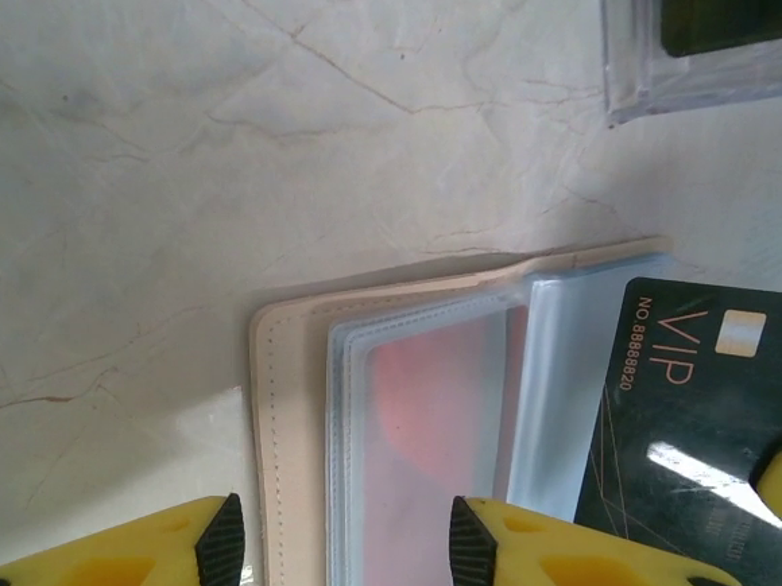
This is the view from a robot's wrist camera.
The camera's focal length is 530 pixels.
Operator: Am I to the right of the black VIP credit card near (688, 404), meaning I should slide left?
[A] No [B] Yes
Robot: [A]
